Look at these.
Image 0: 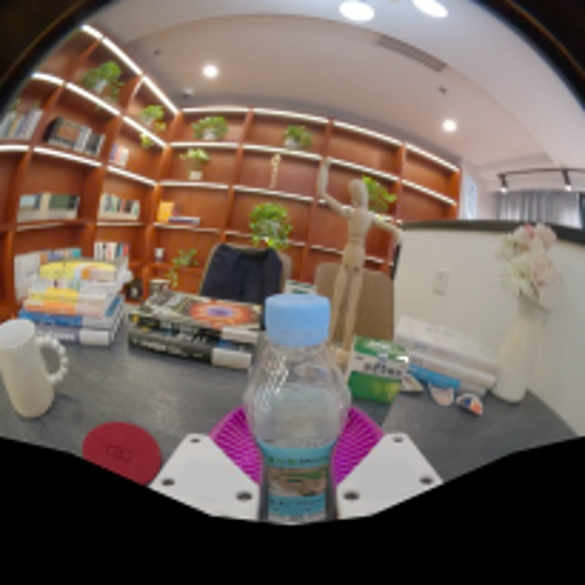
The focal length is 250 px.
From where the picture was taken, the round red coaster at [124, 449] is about sixteen centimetres away.
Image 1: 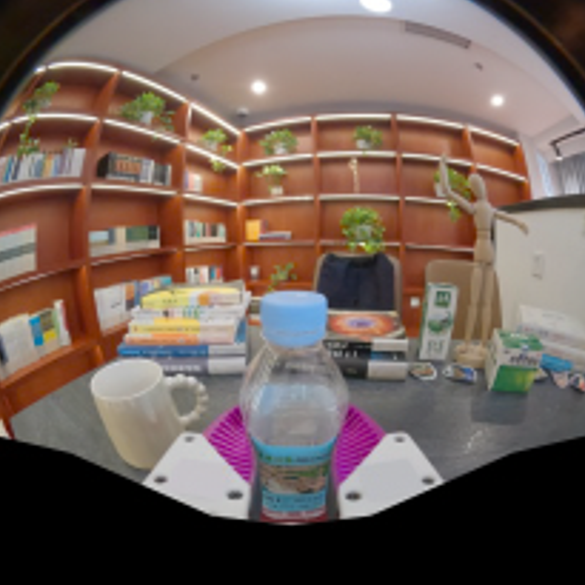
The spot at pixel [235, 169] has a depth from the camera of two hundred forty-three centimetres.
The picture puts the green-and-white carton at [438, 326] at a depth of thirty-seven centimetres.
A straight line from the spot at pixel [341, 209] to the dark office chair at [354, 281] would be one hundred fifty-one centimetres long.
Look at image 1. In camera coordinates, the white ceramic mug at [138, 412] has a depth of sixteen centimetres.
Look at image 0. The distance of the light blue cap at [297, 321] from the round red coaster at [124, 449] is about twenty-two centimetres.
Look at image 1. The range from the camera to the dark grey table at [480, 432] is eighteen centimetres.
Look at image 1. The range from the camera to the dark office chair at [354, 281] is ninety-eight centimetres.
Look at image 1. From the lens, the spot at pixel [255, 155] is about two hundred forty centimetres away.
